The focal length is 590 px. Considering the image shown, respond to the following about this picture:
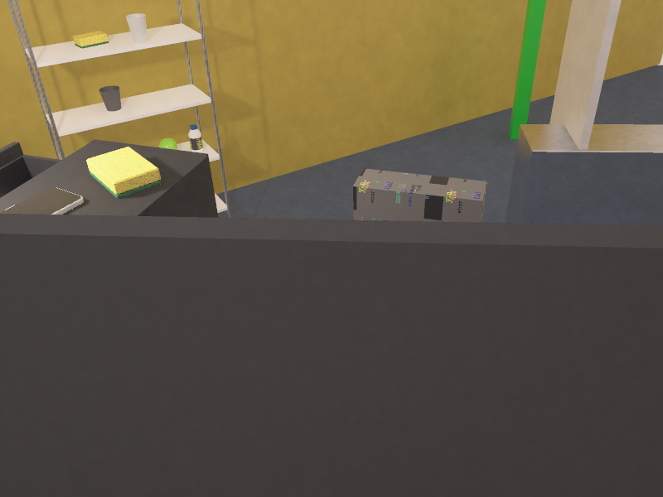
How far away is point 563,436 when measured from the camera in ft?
1.16

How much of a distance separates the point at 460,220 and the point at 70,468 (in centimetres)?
58.1

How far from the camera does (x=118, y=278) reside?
316mm

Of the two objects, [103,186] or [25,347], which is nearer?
[25,347]

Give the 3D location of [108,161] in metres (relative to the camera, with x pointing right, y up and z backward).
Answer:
(-0.334, 0.131, -0.889)

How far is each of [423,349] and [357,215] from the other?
0.56 metres

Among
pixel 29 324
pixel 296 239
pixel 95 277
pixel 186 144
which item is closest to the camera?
pixel 296 239

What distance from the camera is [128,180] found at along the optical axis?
0.84 meters

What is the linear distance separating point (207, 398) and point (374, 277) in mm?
139

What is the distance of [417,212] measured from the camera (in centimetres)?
84.1

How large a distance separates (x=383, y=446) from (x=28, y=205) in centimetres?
66.1

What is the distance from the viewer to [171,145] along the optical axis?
255.5 cm

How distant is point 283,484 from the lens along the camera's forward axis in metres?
0.41

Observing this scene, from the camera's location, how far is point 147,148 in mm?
984

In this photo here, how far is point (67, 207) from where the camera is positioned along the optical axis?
814mm

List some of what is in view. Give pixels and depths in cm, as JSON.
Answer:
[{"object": "sponge", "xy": [123, 171], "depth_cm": 85.7}]

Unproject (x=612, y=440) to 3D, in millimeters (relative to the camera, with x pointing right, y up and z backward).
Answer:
(166, -114, -352)

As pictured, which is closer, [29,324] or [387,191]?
[29,324]
